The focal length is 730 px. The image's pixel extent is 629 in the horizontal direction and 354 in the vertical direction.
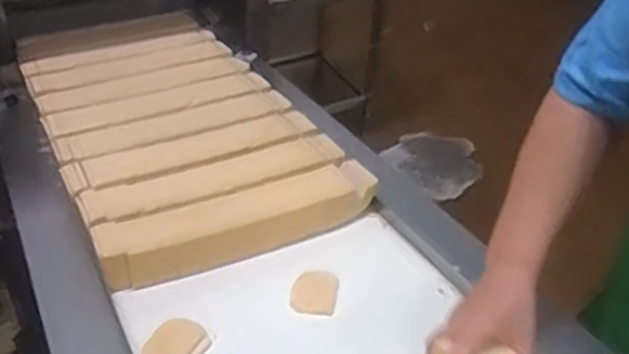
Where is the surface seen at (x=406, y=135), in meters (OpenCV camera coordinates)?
(0.362, -0.162, 2.865)

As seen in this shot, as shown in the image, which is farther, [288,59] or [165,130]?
[288,59]

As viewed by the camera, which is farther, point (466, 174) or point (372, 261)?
point (466, 174)

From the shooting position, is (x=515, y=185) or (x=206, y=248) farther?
(x=206, y=248)

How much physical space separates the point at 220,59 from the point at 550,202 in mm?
811

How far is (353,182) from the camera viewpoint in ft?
3.380

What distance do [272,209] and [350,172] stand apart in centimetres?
14.2

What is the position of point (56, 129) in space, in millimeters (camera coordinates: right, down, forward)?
(-424, -78, 1183)

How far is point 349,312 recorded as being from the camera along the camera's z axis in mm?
878

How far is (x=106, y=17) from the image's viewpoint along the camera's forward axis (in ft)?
5.455

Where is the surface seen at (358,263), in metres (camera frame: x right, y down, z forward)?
(0.058, 0.114, 0.956)

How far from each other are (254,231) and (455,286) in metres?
0.266

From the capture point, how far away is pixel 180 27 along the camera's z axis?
1.531 metres

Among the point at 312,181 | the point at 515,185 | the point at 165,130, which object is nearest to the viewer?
the point at 515,185

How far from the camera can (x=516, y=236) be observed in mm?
776

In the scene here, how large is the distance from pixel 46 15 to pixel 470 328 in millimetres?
1271

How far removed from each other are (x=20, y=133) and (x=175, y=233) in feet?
1.633

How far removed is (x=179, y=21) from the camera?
5.089 feet

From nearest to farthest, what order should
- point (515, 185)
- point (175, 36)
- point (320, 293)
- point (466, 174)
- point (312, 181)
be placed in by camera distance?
point (515, 185), point (320, 293), point (312, 181), point (175, 36), point (466, 174)

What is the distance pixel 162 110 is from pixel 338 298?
1.696ft

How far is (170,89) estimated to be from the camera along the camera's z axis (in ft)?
4.288

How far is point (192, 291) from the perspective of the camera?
918 mm

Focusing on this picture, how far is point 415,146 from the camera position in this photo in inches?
111.59
